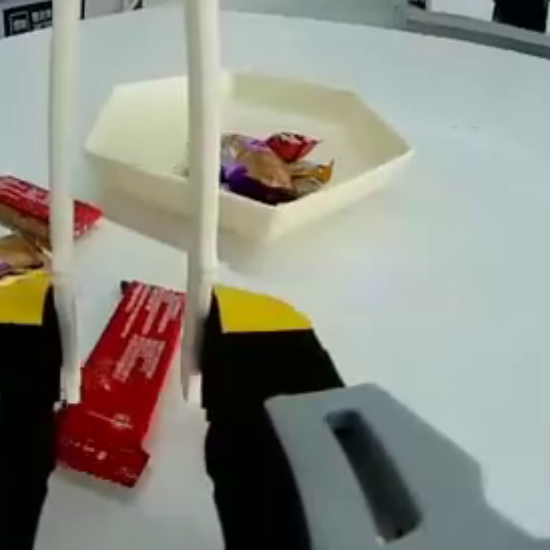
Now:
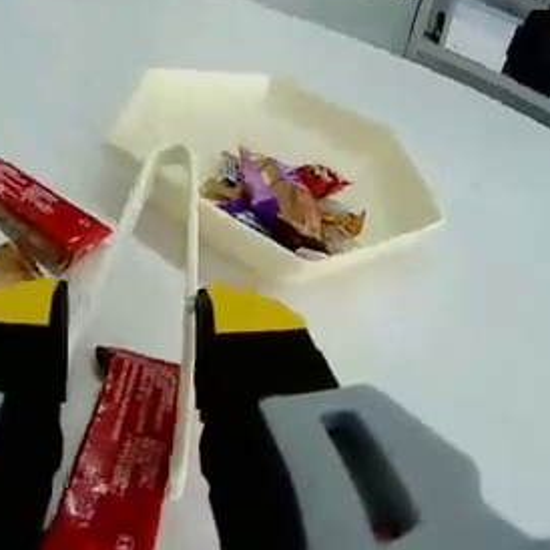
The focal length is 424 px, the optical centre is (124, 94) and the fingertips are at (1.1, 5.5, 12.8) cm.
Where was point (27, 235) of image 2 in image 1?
[29, 227]
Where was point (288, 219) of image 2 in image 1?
[255, 177]
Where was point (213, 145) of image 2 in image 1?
[183, 135]
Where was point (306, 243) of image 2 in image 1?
[278, 198]
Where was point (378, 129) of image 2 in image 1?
[341, 92]
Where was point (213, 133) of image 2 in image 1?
[182, 125]
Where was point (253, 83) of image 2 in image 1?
[220, 76]
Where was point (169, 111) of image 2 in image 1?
[138, 115]
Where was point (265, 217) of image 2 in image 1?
[237, 183]
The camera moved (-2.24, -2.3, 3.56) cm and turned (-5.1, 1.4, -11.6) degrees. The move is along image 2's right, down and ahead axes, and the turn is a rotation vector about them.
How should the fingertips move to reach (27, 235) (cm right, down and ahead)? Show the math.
Same point in image 1: (29, 227)
Lens distortion: small
Corrected for the turn = (29, 227) rotated by (5.1, -1.4, 11.6) degrees = (0, 165)
Disparity in y = 165 - 235 = -70 px
Pixels from centre = 165 - 94 = 71 px
Depth = (focal length * move down - pixels from centre * move ahead) / disparity = (424 * (-2.3) - 71 * 3.56) / (-70) = (-975.2 - 252.76) / (-70) = -1227.96 / (-70) = 17.5 cm
Right of the camera ~ -4.3 cm
Down from the camera ~ 6.3 cm
From the fingertips = (right, down, depth) - fingertips = (-4.3, 6.3, 17.5) - (1.1, 5.5, 12.8) = (-5.4, 0.8, 4.7) cm
Between the fingers? no
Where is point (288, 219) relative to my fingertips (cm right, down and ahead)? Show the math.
Same point in image 1: (255, 177)
Lens distortion: too large to triangulate
Estimated depth ~ 17.1 cm
Right of the camera ~ 7.2 cm
Down from the camera ~ 5.5 cm
From the fingertips = (right, down, depth) - fingertips = (7.2, 5.5, 17.1) - (1.1, 5.5, 12.8) = (6.1, 0.0, 4.3) cm
Between the fingers? no
